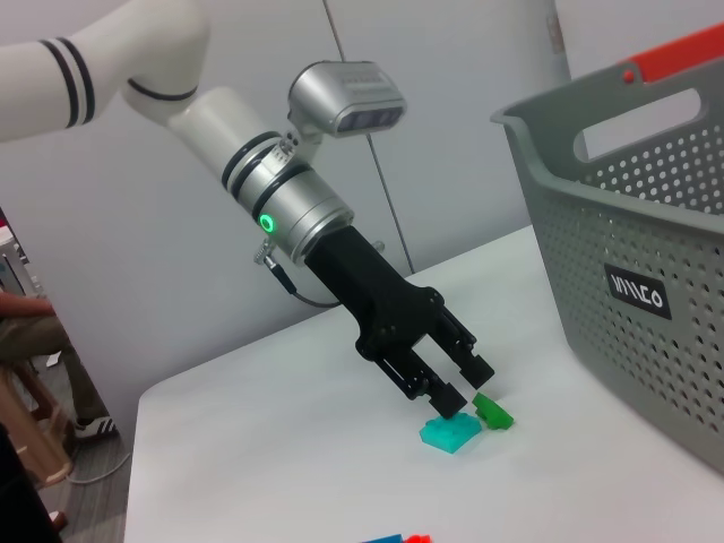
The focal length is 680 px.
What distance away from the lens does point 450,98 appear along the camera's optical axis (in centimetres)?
83.8

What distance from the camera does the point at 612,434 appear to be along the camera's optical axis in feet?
1.439

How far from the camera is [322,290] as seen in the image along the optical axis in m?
0.866

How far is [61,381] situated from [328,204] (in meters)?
3.519

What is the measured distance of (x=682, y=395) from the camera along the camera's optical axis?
37.3cm

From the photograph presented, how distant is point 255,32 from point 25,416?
2.134 meters

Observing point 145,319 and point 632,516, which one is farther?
point 145,319

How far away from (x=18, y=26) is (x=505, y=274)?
56.8 centimetres

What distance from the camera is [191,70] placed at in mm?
501

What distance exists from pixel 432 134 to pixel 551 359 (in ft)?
1.269

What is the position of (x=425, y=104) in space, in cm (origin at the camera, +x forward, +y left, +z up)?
(83.3, -6.9, 20.6)

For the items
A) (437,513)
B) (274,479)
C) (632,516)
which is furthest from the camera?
(274,479)

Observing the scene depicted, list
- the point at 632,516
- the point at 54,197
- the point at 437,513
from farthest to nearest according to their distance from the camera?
1. the point at 54,197
2. the point at 437,513
3. the point at 632,516

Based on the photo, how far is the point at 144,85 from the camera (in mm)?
493

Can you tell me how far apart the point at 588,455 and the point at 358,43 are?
1.796 ft

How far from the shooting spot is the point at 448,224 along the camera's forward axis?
88.3cm

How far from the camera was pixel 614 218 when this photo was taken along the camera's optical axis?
0.365 m

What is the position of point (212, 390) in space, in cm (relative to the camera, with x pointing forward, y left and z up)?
(72.7, 16.6, -12.3)

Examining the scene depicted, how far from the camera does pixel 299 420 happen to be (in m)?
0.600

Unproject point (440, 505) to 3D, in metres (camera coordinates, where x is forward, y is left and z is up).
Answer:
(0.433, -0.045, -0.145)

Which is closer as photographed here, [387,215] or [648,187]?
[648,187]

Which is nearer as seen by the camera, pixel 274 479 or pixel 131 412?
pixel 274 479

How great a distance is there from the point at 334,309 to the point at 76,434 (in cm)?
239.7
